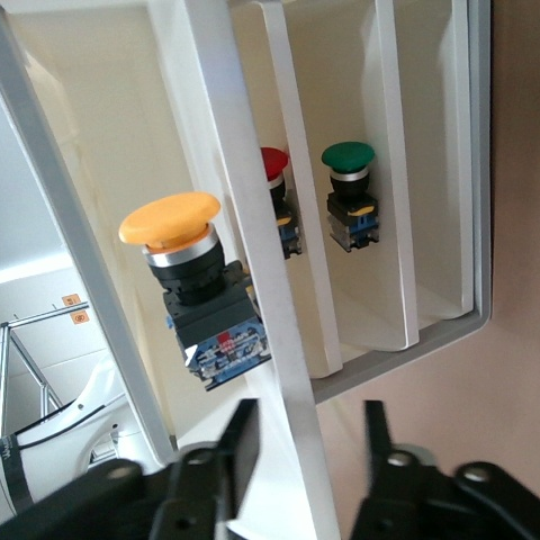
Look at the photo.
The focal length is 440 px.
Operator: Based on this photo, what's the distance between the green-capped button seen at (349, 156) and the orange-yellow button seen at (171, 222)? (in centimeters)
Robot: 15.4
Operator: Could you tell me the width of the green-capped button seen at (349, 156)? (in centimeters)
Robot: 3.7
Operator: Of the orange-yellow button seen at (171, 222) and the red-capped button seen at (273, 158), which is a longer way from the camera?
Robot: red-capped button
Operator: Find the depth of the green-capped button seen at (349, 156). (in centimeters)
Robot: 31.2
